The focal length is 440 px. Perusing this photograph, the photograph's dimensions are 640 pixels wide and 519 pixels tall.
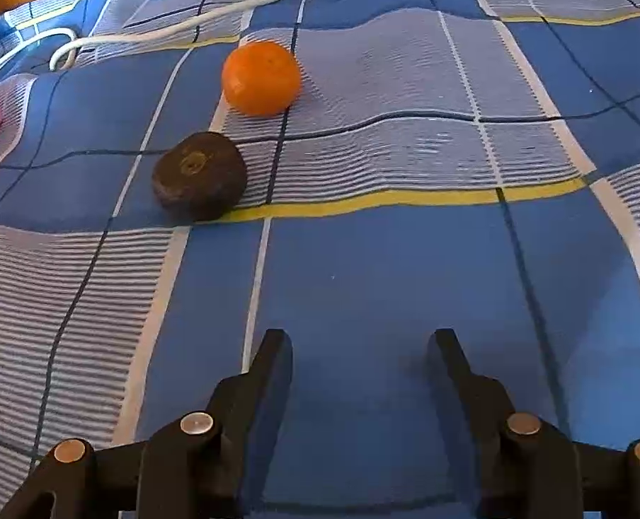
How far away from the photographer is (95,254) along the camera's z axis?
0.561 ft

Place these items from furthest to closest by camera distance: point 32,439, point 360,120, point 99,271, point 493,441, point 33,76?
point 33,76, point 360,120, point 99,271, point 32,439, point 493,441

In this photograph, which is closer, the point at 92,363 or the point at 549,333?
the point at 549,333

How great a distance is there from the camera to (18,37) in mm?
371

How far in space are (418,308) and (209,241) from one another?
8.3 cm

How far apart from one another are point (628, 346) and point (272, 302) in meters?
0.114

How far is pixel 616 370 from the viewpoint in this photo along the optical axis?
0.100 metres

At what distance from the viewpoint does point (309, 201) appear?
16.9 cm

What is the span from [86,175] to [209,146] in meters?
0.085

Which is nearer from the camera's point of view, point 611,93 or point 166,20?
point 611,93

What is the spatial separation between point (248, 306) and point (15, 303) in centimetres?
11.5

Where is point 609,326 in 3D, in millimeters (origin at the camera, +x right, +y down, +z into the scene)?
(87, 22, 110)

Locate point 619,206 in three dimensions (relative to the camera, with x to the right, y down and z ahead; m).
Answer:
(0.114, -0.018, 0.136)

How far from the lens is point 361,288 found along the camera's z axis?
14.2 cm

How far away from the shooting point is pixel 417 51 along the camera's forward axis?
215mm

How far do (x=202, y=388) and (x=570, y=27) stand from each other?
11.35 inches

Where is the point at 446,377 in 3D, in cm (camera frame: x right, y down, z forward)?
(2.9, 2.8, 9.6)

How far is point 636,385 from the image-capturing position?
0.096 m

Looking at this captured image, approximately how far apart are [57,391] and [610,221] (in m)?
0.213

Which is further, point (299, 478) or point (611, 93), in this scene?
point (611, 93)

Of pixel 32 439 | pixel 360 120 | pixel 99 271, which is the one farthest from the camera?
pixel 360 120

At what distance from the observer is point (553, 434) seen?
0.227 ft

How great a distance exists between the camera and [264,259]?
15.6cm
